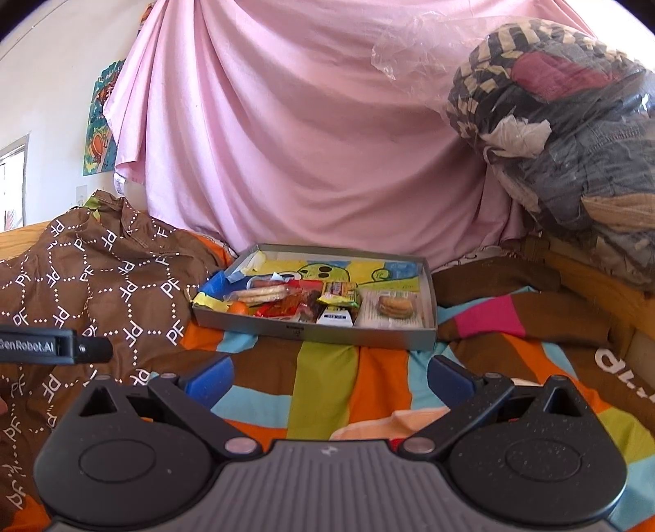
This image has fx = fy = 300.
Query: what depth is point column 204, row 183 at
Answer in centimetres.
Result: approximately 57.4 centimetres
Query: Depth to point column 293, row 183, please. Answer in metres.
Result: approximately 0.603 metres
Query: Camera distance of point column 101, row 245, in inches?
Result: approximately 15.3 inches
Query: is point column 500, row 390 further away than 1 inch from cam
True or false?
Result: true
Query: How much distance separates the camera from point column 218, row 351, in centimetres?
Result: approximately 40.9 centimetres
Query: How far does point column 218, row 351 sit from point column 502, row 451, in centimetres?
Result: approximately 41.6 centimetres
